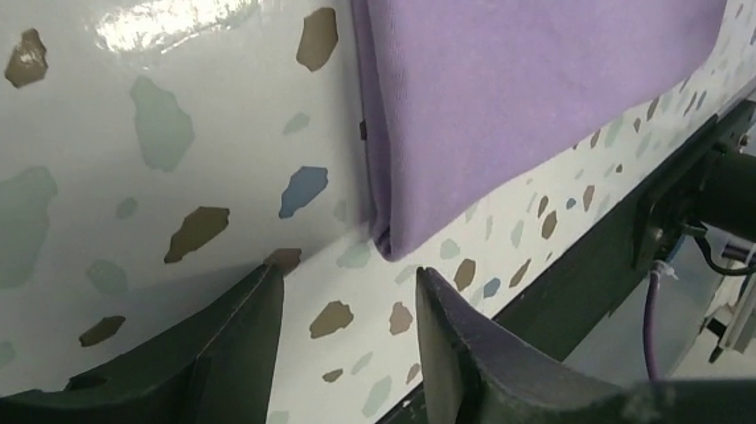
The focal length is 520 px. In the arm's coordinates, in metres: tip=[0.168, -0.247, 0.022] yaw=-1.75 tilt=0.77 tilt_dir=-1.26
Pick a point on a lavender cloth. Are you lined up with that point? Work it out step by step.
Lavender cloth: at (530, 3)
Where the gripper would land if lowered straight down: (312, 247)
Offset right in the image ~ 0.082 m
Offset up in the image ~ 0.066 m
Image right, in the arm's axes = (cos(yaw), sin(yaw)) = (cos(-1.75), sin(-1.75)) = (-0.178, -0.984)
Image up, in the arm's axes = (-sin(yaw), cos(yaw)) = (0.984, -0.178)
Move = offset right * image right + offset up * image up = 0.082 * (-0.178, -0.984) + 0.066 * (0.984, -0.178) = (0.050, -0.092) m
Target = tip + move = (0.168, -0.247) + (0.050, -0.092) = (0.218, -0.339) m
Length of the move = sqrt(0.050**2 + (-0.092)**2) = 0.105 m
Lined up (within 0.02 m)? 0.105 >= 0.02, so no
